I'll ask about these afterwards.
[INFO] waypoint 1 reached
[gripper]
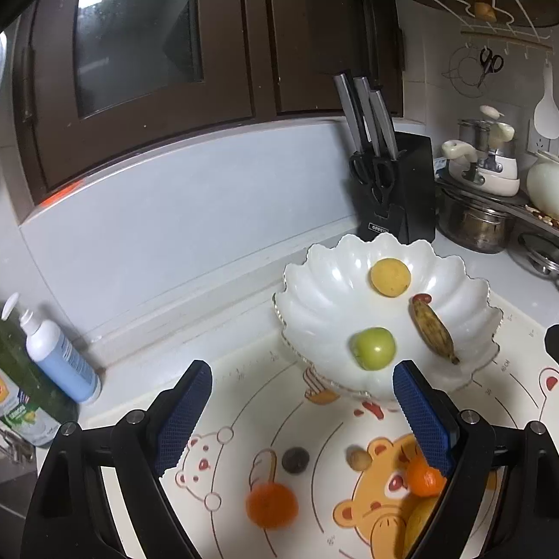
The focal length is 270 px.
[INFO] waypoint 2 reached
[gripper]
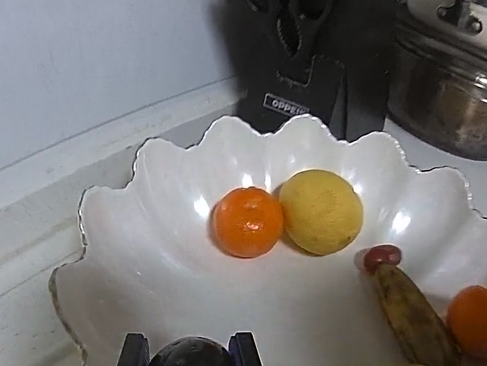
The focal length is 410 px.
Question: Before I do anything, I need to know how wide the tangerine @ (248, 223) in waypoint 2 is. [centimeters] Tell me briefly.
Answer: From the image, the width of the tangerine @ (248, 223) in waypoint 2 is estimated at 4.9 cm.

